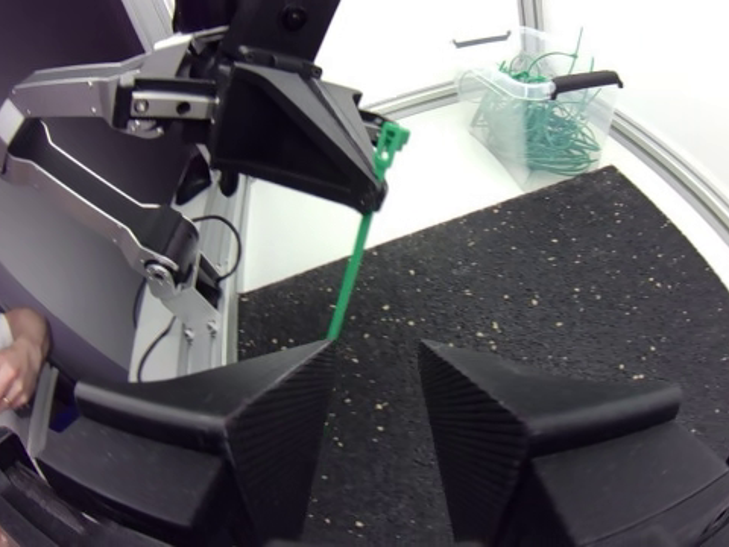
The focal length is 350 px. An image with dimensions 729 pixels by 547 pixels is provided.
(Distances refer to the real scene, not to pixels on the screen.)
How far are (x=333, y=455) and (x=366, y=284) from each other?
0.20 m

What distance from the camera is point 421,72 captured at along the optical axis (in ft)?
2.10

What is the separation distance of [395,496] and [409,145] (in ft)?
1.81

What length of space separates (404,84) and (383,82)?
1.85 inches

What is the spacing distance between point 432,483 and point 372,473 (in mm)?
54

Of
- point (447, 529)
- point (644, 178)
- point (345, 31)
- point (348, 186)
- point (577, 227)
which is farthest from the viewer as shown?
point (345, 31)

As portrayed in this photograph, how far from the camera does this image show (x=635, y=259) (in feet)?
1.02

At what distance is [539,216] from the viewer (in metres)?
0.39

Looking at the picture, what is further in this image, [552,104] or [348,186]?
[552,104]

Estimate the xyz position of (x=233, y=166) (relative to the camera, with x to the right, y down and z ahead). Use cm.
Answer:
(-5.8, -4.6, 13.9)

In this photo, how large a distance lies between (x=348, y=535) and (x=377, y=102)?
73.6cm

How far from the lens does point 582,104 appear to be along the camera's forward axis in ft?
1.11

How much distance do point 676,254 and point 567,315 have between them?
184mm

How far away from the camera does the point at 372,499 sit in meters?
0.26

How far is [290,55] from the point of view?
0.15 m

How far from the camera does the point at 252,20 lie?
0.433 ft

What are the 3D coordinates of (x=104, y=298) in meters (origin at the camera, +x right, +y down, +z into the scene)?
(-1.180, 0.129, 1.235)

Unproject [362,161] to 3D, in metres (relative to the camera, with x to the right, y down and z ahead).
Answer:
(-0.001, -0.037, 0.112)

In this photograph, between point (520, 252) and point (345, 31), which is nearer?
point (520, 252)

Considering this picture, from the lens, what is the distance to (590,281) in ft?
1.04

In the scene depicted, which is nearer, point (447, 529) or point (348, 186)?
point (348, 186)

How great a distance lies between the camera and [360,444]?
0.29 m

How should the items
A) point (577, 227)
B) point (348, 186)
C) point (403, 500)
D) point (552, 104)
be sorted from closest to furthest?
point (348, 186), point (403, 500), point (552, 104), point (577, 227)
